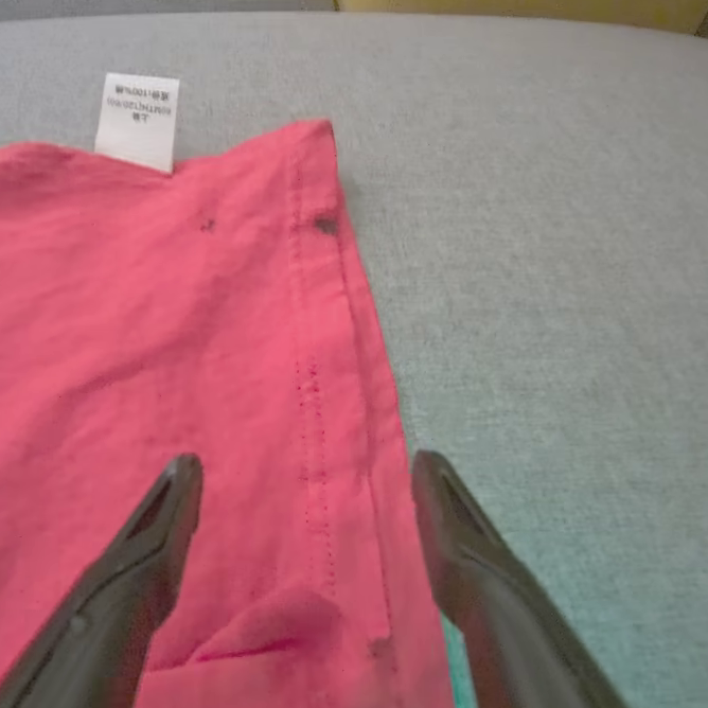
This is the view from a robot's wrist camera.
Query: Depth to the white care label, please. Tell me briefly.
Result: It's about 19.1cm away.
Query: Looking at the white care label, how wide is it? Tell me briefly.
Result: About 2.8cm.
